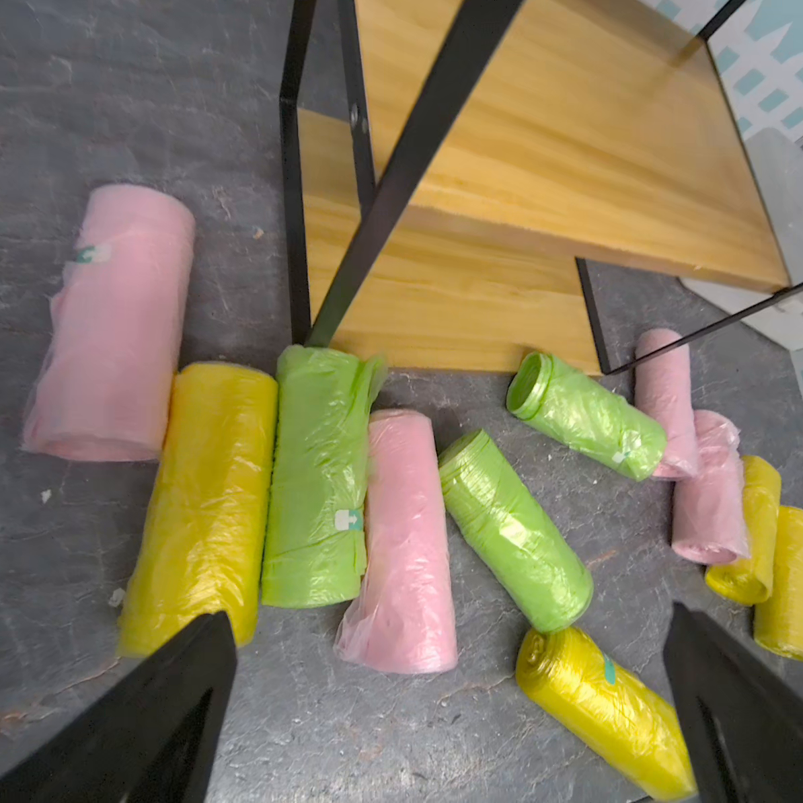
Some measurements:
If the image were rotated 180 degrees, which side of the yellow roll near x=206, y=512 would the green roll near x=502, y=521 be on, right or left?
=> Left
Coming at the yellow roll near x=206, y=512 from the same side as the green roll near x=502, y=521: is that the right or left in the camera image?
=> Right
